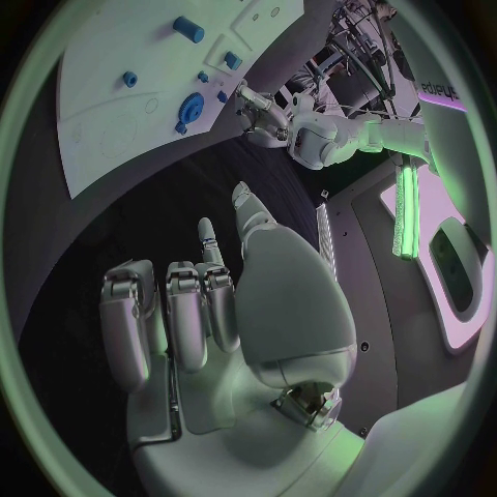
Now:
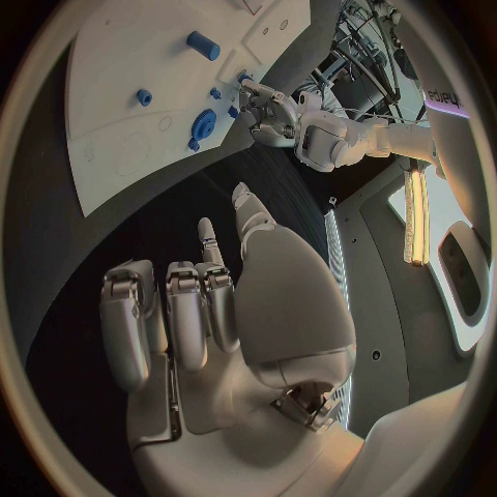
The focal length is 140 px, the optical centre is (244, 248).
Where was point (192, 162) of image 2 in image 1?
[179, 146]
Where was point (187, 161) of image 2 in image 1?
[175, 144]
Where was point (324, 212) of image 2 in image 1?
[316, 205]
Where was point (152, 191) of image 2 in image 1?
[139, 174]
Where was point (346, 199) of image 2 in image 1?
[338, 193]
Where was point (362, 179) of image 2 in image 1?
[355, 174]
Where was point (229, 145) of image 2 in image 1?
[218, 131]
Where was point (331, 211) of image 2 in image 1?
[323, 204]
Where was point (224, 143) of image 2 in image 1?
[213, 128]
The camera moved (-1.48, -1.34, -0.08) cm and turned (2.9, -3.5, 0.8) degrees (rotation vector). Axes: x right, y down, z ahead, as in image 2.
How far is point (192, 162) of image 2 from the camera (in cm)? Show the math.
Same point in image 1: (179, 146)
Lens distortion: too large to triangulate
Estimated depth ≈ 35.1 cm
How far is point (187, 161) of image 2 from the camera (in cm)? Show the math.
Same point in image 1: (175, 144)
Lens distortion: too large to triangulate
Estimated depth ≈ 32.8 cm
